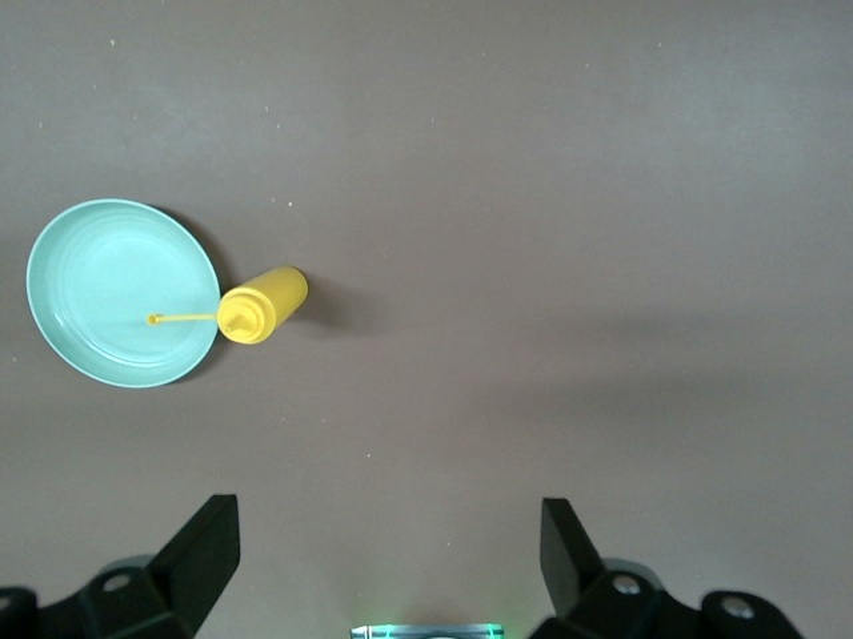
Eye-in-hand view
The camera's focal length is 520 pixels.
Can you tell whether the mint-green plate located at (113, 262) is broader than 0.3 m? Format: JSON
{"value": false}
